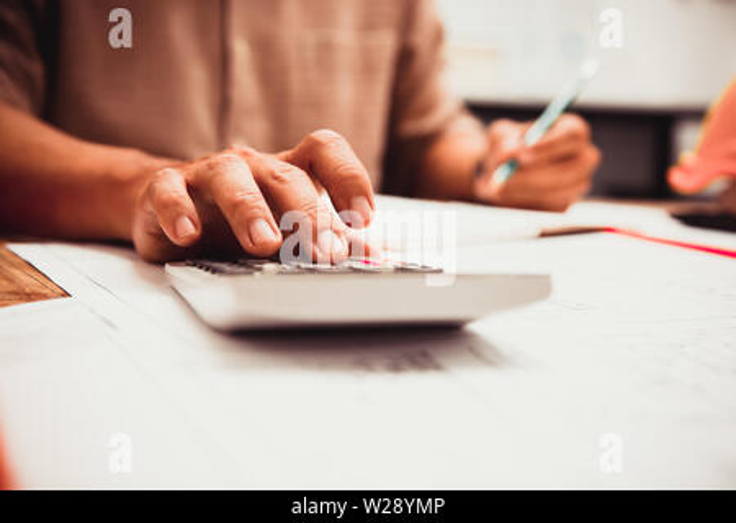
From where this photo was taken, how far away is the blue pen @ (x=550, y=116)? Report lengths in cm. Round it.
roughly 54cm
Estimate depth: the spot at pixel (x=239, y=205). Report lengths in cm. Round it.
roughly 31cm
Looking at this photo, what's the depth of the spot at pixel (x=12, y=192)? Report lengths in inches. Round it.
roughly 17in
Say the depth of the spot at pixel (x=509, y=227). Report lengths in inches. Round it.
roughly 18in
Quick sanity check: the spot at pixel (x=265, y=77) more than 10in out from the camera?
yes
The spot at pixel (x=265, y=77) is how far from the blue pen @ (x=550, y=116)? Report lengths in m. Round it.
roughly 0.24m
